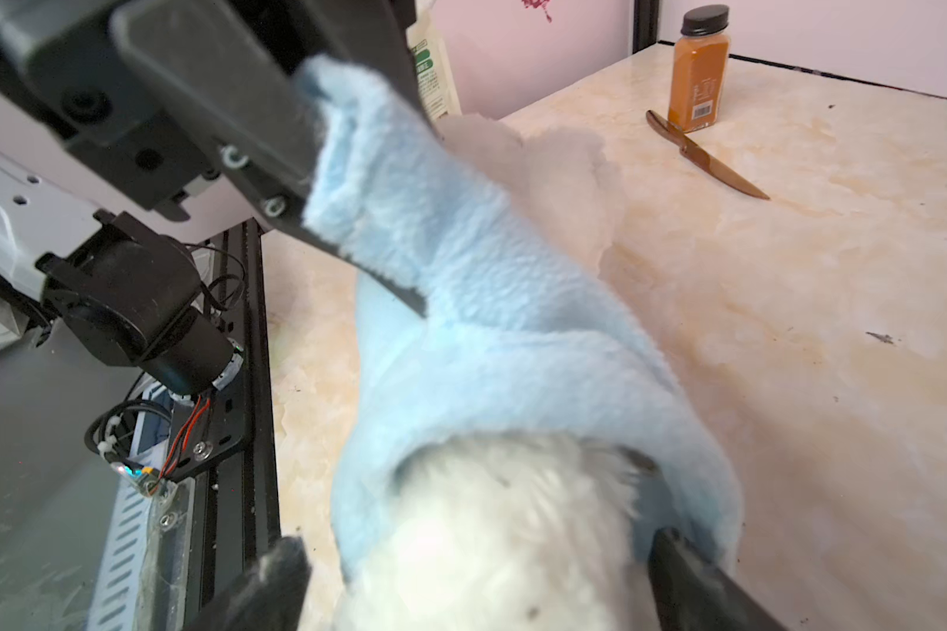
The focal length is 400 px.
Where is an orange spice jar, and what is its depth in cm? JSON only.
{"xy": [702, 46], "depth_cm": 40.8}
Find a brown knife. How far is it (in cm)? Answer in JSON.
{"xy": [663, 127], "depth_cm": 48.1}
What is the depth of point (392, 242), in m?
0.08
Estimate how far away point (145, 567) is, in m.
0.28
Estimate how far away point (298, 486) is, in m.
0.30
